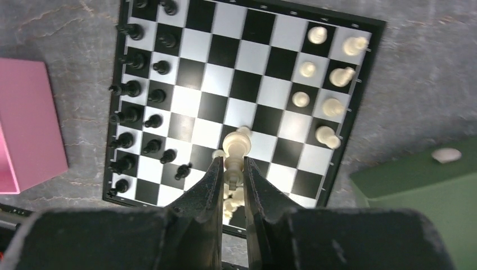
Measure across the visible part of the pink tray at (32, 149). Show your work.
True size ≈ 14.9 cm
Edges: (33, 61), (33, 185)
Apparent size = 185 - 61 = 124 px
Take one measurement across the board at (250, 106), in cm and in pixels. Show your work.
True size ≈ 28.1 cm
Edges: (112, 95), (355, 116)
Apparent size = sqrt((355 - 112)^2 + (116 - 95)^2) = 244 px
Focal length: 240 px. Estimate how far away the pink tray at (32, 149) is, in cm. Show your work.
Depth = focal length * true size / apparent size = 240 * 14.9 / 124 = 28.8 cm
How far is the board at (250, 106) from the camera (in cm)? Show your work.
Depth = focal length * true size / apparent size = 240 * 28.1 / 244 = 27.6 cm
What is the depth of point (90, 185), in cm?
34.0
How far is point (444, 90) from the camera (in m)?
0.26
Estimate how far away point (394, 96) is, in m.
0.27
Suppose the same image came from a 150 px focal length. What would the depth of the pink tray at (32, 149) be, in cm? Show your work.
Depth = focal length * true size / apparent size = 150 * 14.9 / 124 = 18.0 cm
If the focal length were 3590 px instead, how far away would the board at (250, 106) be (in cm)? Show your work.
Depth = focal length * true size / apparent size = 3590 * 28.1 / 244 = 413.4 cm
